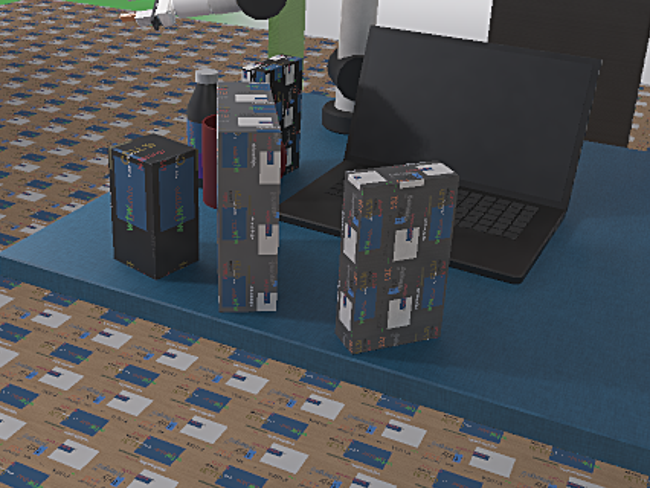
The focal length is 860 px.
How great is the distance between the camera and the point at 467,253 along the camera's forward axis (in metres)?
1.018

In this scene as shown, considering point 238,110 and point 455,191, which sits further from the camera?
point 238,110

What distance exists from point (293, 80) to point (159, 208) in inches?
14.14

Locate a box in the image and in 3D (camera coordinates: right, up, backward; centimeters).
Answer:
(394, 253), at (6.5, -0.9, -80.6)

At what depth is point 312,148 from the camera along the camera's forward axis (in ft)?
4.413

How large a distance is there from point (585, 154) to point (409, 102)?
33.5cm

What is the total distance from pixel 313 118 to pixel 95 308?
1.367 meters

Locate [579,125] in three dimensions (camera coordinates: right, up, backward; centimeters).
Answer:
(33.3, 15.5, -113.2)

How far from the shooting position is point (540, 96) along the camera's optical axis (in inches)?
45.22

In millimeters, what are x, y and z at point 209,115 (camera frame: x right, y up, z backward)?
(-154, 172, -1136)

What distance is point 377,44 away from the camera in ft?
4.065

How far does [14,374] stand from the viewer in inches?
89.79

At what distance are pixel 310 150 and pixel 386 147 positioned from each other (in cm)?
14.6

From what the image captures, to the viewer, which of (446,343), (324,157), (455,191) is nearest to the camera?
(455,191)

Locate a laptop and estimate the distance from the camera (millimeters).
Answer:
(473, 130), 1190 millimeters

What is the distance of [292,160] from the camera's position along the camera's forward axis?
4.089 feet

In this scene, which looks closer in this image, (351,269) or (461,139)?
(351,269)

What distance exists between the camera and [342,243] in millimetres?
821

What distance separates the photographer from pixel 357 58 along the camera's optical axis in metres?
1.356
